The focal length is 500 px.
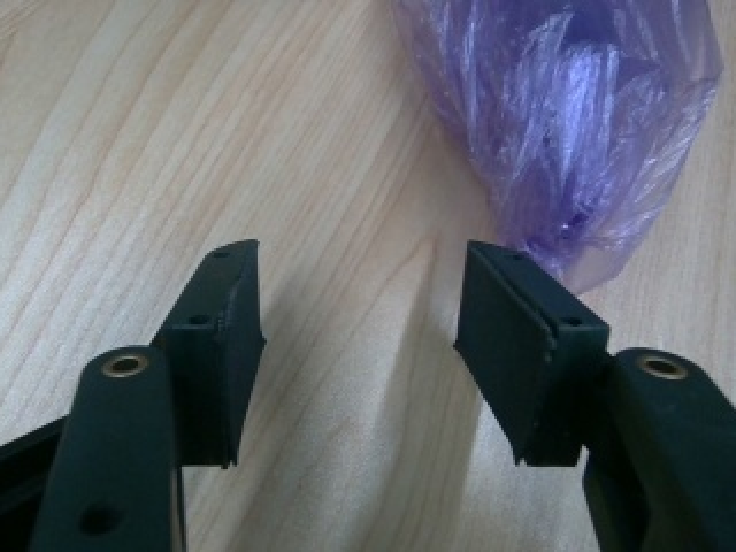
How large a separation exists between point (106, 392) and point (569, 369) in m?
0.062

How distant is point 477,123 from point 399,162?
0.079 ft

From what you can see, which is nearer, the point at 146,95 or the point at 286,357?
the point at 286,357

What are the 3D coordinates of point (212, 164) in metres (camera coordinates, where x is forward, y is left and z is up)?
(0.126, 0.040, 0.029)

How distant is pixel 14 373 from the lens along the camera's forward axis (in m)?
0.097

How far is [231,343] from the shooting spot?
0.073 m

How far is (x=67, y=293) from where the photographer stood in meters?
0.106

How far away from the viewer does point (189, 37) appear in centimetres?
14.4

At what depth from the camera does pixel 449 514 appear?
99 millimetres

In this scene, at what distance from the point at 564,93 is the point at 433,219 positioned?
0.131 ft

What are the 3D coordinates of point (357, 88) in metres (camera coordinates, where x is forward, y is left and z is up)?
(0.143, 0.003, 0.054)

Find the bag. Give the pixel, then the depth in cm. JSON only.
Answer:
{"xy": [573, 118], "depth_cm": 11.3}

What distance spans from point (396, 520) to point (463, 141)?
8.9 cm

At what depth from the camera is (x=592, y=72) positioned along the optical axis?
4.60 inches

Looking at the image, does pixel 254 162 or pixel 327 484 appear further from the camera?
pixel 254 162

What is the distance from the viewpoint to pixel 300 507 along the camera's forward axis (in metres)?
0.096

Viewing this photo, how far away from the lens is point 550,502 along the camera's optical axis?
0.103 m
